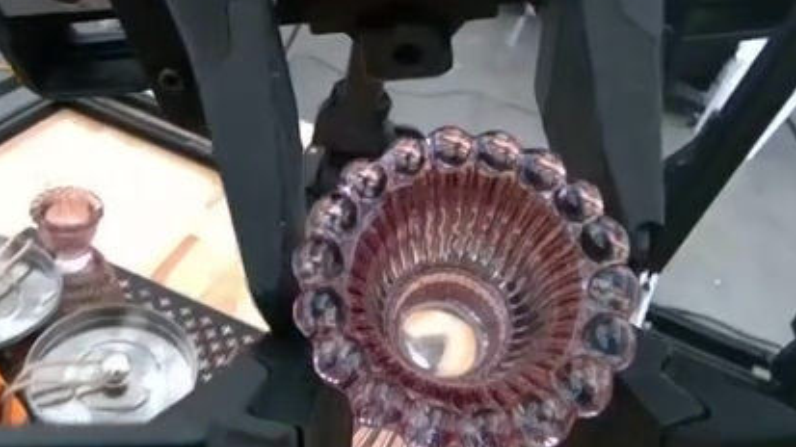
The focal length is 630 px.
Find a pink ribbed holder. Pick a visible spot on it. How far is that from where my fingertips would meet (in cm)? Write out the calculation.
Where the fingertips would meet: pixel (444, 308), depth ≈ 11.0 cm
Pink ribbed holder: pixel (469, 299), depth ≈ 8.1 cm
Forward = object depth - fingertip depth = 8.1 - 11.0 = -2.9 cm
Right of the fingertips ≈ 0.1 cm
Down from the fingertips ≈ -0.6 cm
Straight-line distance = √(forward² + right² + down²) = √((-2.9)² + 0.1² + (-0.6)²) = 3.0 cm
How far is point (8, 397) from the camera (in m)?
0.28
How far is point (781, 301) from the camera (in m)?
2.69
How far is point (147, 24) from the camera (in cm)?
11.7
